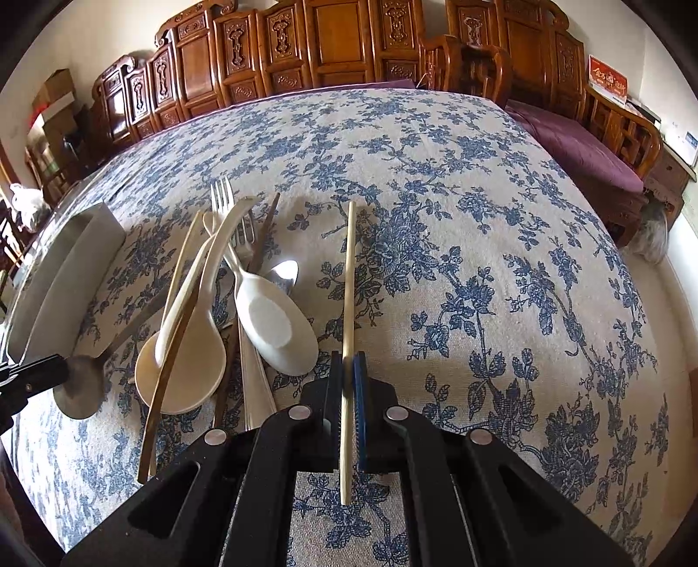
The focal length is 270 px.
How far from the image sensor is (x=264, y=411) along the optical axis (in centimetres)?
11.9

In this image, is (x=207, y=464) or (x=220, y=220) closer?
(x=207, y=464)

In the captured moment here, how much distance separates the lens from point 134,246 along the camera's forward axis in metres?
0.217

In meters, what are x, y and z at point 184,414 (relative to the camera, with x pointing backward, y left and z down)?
(-0.121, 0.093, 0.068)

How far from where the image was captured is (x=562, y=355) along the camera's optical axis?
11.8 cm

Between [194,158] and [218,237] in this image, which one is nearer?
[218,237]

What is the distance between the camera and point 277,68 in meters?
0.827

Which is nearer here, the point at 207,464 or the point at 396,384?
the point at 207,464

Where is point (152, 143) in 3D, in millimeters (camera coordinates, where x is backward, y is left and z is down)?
(-469, 497, -386)

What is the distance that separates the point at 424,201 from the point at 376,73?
103.5 centimetres

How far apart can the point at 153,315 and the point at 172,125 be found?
1.490 metres

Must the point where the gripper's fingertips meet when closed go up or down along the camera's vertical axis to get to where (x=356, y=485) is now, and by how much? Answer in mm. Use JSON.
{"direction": "down", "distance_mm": 49}

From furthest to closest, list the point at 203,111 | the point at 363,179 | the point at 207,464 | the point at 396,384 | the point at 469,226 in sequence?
1. the point at 203,111
2. the point at 363,179
3. the point at 469,226
4. the point at 396,384
5. the point at 207,464

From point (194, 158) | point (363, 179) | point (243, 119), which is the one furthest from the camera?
point (243, 119)

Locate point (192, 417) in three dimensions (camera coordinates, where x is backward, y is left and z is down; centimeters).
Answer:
(-12.1, 8.6, 6.9)

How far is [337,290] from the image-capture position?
15.9 centimetres

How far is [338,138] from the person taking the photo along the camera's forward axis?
281mm

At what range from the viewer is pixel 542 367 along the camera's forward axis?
0.382 ft

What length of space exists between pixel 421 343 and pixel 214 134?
0.473 metres

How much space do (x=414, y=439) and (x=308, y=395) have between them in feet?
0.135

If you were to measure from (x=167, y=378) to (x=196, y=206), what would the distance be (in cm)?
19.3

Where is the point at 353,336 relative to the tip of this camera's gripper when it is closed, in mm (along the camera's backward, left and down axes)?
(-6, -2, -15)

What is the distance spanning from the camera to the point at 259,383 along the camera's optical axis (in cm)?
12.8

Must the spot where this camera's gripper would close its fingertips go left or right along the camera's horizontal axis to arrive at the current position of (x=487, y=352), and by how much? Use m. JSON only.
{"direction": "right", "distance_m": 0.074}

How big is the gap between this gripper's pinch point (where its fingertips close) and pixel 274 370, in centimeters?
4.0

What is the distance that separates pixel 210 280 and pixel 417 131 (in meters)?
0.288

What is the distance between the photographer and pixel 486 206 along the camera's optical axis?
0.623 ft
